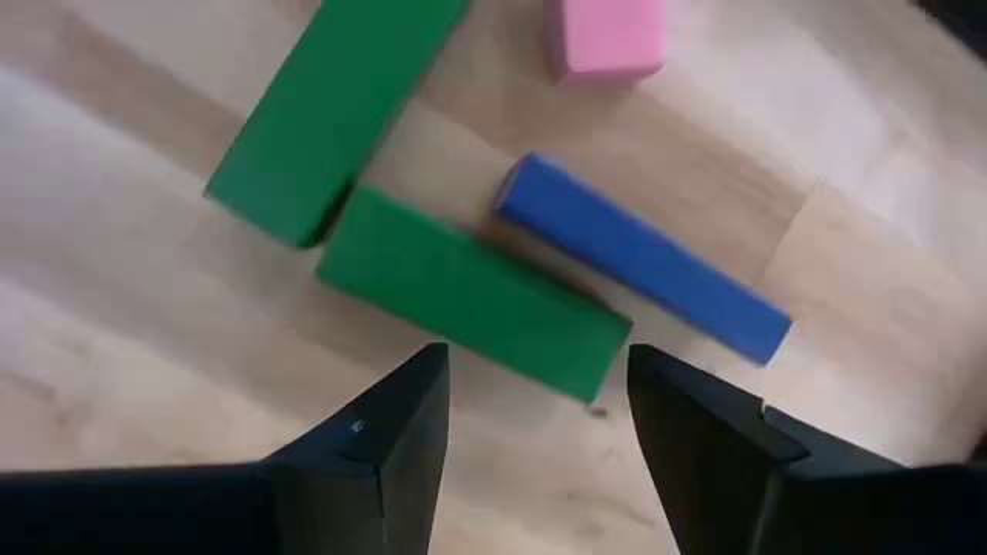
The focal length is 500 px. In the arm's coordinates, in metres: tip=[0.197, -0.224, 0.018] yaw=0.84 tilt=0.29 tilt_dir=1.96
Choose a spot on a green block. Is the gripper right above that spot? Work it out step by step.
Green block: at (469, 293)
Going straight down, the gripper lands at: (535, 342)
Error right in the picture ≈ -0.017 m
Error up in the picture ≈ 0.013 m
Picture right, in the arm's axes = (cos(yaw), sin(yaw)) = (cos(0.84), sin(0.84)) = (0.667, 0.745)
Picture up, in the arm's axes = (-sin(yaw), cos(yaw)) = (-0.745, 0.667)
Move = error right × picture right + error up × picture up = -0.017 × (0.667, 0.745) + 0.013 × (-0.745, 0.667) = (-0.021, -0.004) m
Goal = tip + move = (0.197, -0.224) + (-0.021, -0.004) = (0.176, -0.228) m
Length of the move = √((-0.021)² + (-0.004)²) = 0.021 m
Lined up (within 0.02 m)? 0.021 ≥ 0.02, so no
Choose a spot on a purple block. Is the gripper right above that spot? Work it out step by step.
Purple block: at (640, 278)
Going straight down, the gripper lands at: (535, 342)
Error right in the picture ≈ 0.026 m
Error up in the picture ≈ 0.016 m
Picture right, in the arm's axes = (cos(yaw), sin(yaw)) = (cos(0.84), sin(0.84)) = (0.667, 0.745)
Picture up, in the arm's axes = (-sin(yaw), cos(yaw)) = (-0.745, 0.667)
Move = error right × picture right + error up × picture up = 0.026 × (0.667, 0.745) + 0.016 × (-0.745, 0.667) = (0.005, 0.030) m
Goal = tip + move = (0.197, -0.224) + (0.005, 0.030) = (0.202, -0.194) m
Length of the move = √(0.005² + 0.030²) = 0.030 m
Lined up (within 0.02 m)? 0.030 ≥ 0.02, so no
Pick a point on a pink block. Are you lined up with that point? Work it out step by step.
Pink block: at (606, 36)
Going straight down, the gripper lands at: (535, 342)
Error right in the picture ≈ 0.018 m
Error up in the picture ≈ 0.077 m
Picture right, in the arm's axes = (cos(yaw), sin(yaw)) = (cos(0.84), sin(0.84)) = (0.667, 0.745)
Picture up, in the arm's axes = (-sin(yaw), cos(yaw)) = (-0.745, 0.667)
Move = error right × picture right + error up × picture up = 0.018 × (0.667, 0.745) + 0.077 × (-0.745, 0.667) = (-0.045, 0.065) m
Goal = tip + move = (0.197, -0.224) + (-0.045, 0.065) = (0.152, -0.159) m
Length of the move = √((-0.045)² + 0.065²) = 0.079 m
Lined up (within 0.02 m)? 0.079 ≥ 0.02, so no
